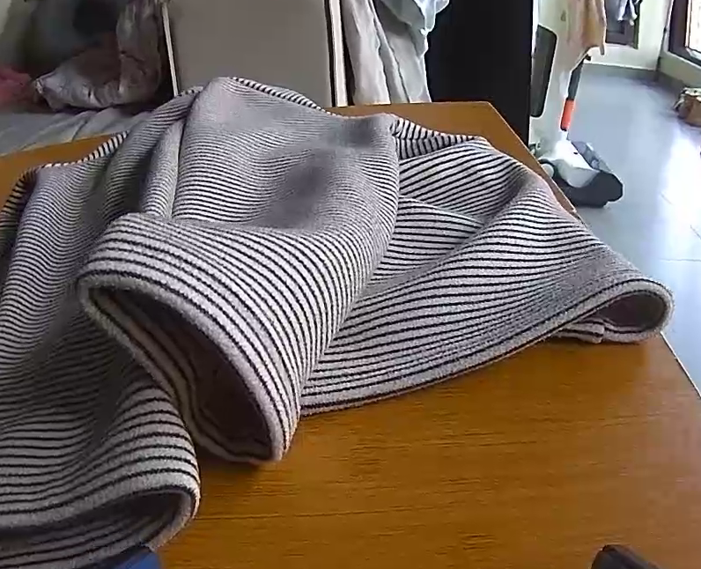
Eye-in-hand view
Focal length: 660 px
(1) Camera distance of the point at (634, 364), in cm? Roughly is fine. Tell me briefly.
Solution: The depth is 22cm.
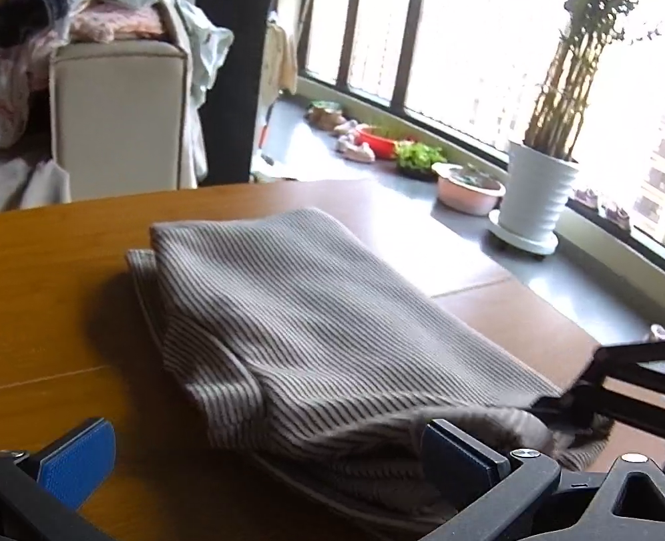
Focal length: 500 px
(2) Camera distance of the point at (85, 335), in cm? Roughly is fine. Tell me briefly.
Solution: The depth is 30cm.
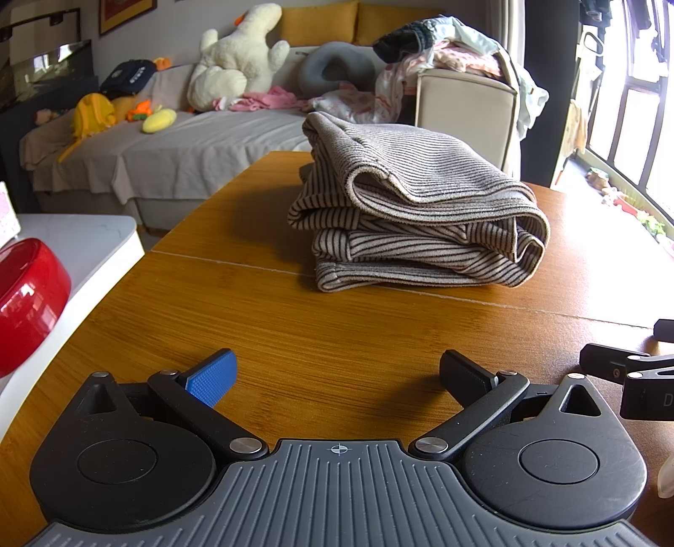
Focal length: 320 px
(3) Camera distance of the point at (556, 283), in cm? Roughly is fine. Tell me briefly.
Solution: The depth is 21cm.
